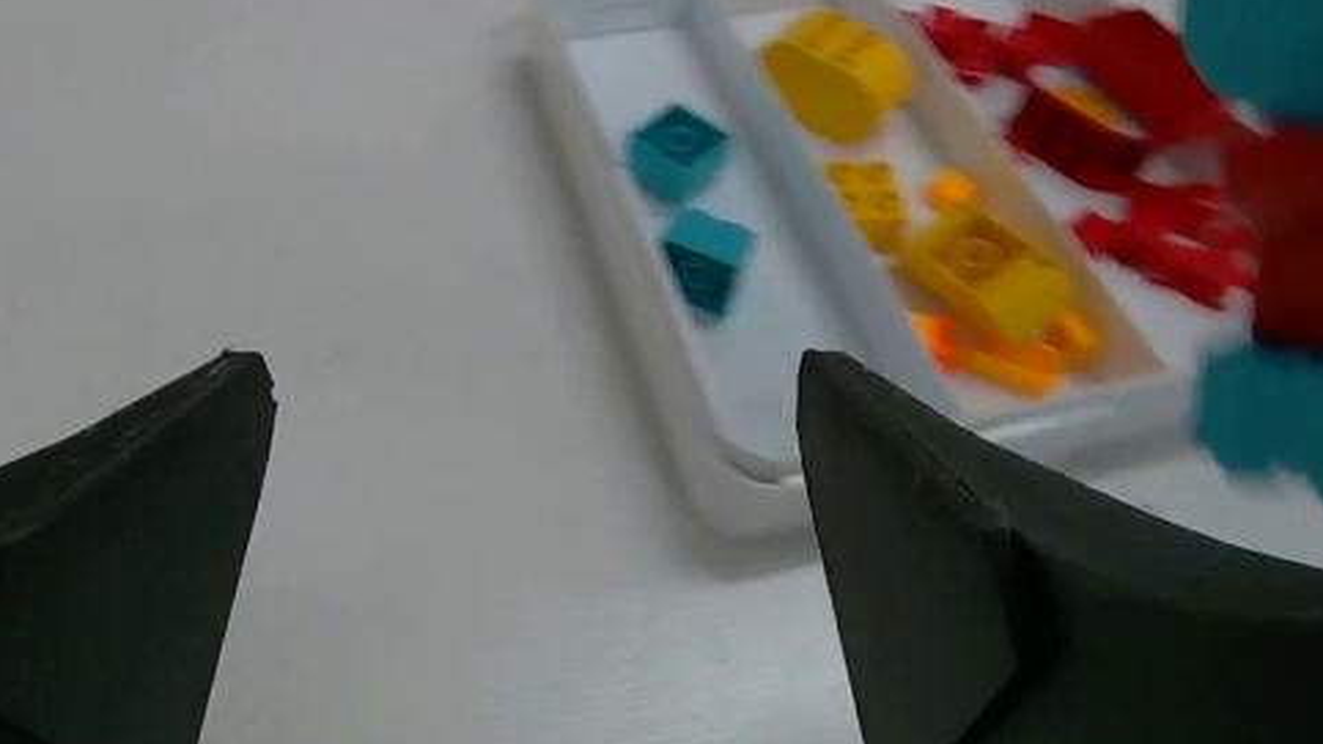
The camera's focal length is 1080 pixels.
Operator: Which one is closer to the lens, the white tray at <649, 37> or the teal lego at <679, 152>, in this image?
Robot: the teal lego
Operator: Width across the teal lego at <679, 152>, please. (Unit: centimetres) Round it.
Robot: about 4 cm
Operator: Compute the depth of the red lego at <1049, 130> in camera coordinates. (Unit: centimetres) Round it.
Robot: about 46 cm
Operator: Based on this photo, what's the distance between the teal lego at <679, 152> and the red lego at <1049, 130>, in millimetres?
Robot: about 166 mm
